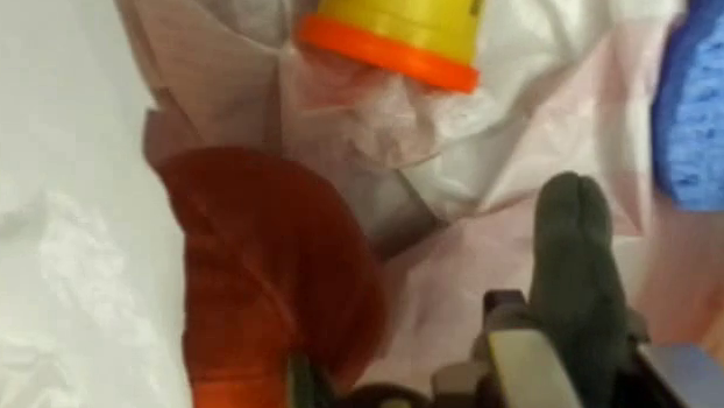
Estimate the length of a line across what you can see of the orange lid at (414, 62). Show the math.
True size: about 5.0 cm
Opposite edges: (300, 24), (476, 84)
Apparent size = sqrt((476 - 300)^2 + (84 - 24)^2) = 186 px
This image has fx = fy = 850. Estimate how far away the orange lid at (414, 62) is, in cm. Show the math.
Distance = focal length * true size / apparent size = 850 * 5.0 / 186 = 22.8 cm
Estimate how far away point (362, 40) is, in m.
0.219
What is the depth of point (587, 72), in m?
0.262
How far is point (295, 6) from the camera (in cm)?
24.7
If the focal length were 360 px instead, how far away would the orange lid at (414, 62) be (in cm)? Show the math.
Distance = focal length * true size / apparent size = 360 * 5.0 / 186 = 9.7 cm
